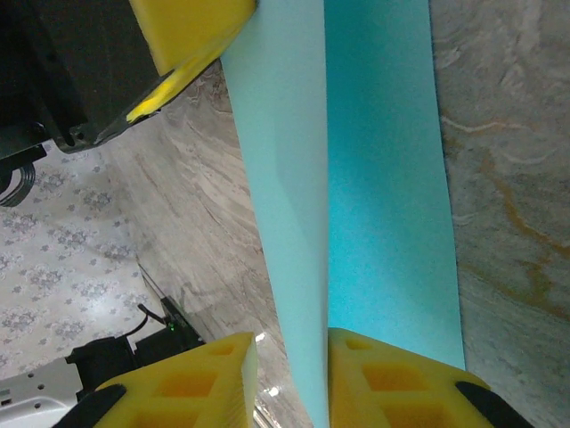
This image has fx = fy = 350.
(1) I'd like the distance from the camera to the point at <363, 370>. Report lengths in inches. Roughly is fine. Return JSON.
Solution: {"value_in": 3}
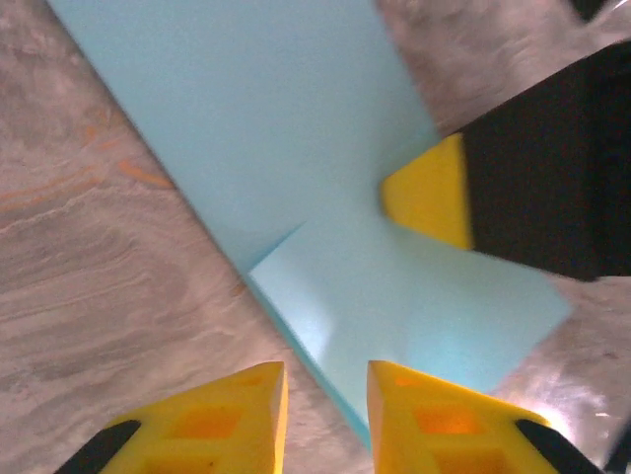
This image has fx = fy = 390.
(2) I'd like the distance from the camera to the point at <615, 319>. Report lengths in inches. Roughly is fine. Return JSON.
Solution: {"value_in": 9}
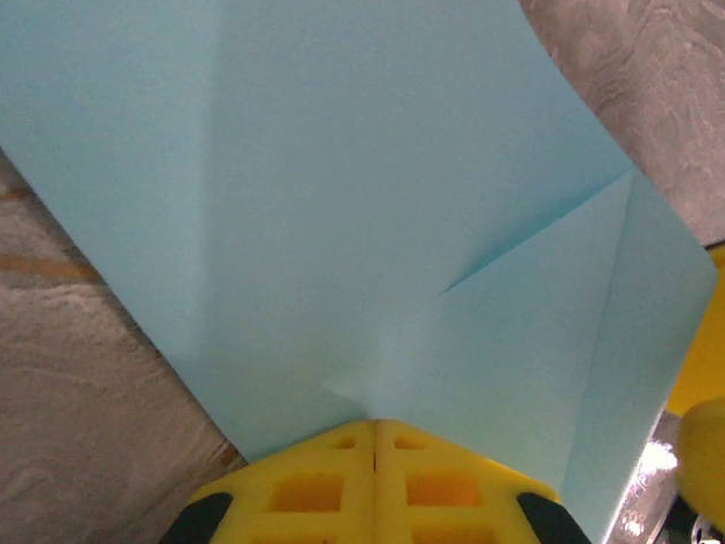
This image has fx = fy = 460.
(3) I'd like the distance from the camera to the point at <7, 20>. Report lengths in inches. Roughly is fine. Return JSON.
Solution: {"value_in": 2}
